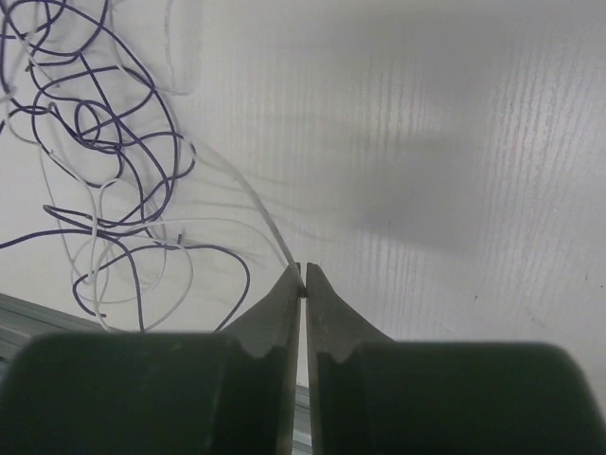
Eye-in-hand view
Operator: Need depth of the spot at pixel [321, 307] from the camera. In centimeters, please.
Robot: About 9.7 cm.
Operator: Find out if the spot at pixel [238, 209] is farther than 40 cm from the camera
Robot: No.
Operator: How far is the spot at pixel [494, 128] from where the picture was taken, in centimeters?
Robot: About 16.1 cm.
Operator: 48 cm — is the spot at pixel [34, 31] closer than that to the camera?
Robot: Yes.
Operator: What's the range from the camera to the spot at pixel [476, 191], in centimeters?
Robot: About 17.1 cm.
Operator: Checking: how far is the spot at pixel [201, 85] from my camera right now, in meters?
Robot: About 0.205 m.
